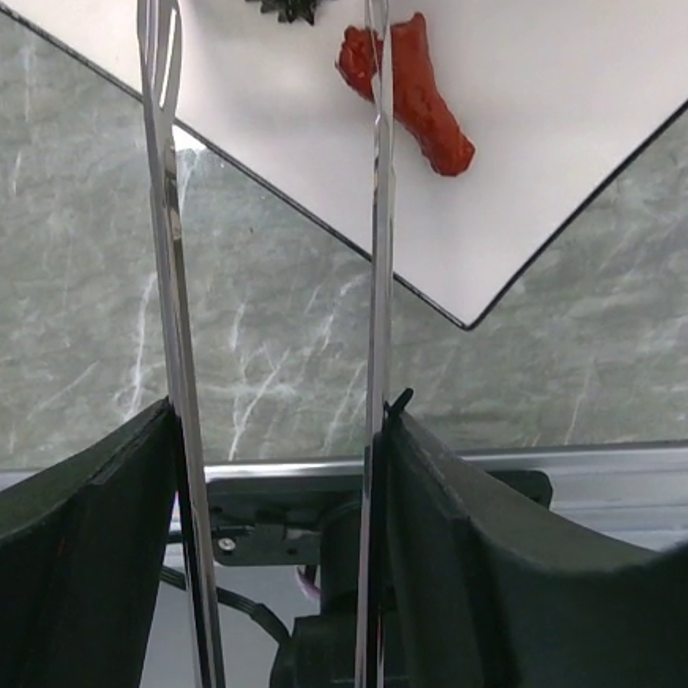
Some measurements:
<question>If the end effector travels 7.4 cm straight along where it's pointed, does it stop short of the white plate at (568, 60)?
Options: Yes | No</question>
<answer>Yes</answer>
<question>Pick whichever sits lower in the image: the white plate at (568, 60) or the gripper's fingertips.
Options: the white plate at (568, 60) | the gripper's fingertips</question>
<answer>the gripper's fingertips</answer>
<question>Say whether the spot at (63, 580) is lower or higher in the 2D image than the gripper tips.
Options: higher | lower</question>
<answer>lower</answer>
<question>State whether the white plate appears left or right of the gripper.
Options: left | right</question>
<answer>right</answer>
